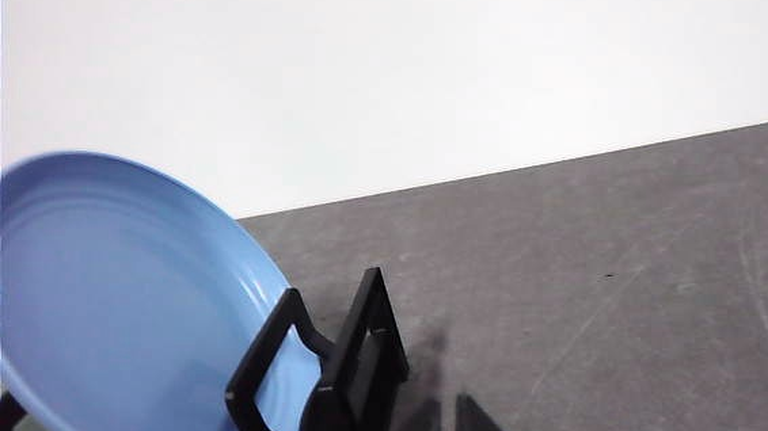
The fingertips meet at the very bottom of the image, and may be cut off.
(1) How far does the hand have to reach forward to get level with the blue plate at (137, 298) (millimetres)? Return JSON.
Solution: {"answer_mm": 206}
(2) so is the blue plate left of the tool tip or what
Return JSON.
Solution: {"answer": true}
